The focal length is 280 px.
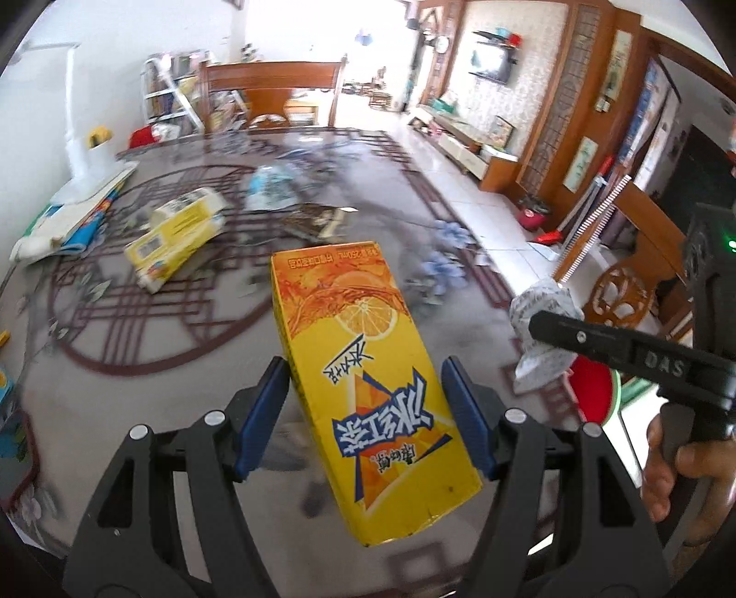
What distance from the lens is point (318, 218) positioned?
32.5cm

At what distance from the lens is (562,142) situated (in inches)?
65.27

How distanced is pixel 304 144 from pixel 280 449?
59.2cm

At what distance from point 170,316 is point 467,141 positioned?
9.920 feet

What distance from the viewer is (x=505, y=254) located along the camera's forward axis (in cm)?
174.2

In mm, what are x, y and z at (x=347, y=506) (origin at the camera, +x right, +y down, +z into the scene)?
(-7, 77, 78)

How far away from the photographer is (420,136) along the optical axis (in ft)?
10.795

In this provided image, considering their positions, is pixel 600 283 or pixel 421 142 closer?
pixel 600 283

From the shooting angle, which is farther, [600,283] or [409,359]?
[600,283]

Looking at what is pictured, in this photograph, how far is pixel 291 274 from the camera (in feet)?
0.396

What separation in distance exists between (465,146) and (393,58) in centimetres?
289.0

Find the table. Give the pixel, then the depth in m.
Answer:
[137,331], 0.211 m

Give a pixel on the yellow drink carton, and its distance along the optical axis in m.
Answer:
[368, 391], 0.102 m

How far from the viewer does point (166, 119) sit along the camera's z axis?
2.507ft

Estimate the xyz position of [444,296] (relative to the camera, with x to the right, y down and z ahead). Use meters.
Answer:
(0.087, 0.009, 0.307)

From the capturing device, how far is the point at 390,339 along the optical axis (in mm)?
116

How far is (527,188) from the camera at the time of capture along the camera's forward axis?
86.18 inches

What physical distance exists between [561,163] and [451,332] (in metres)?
2.403

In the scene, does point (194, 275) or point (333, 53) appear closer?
point (194, 275)
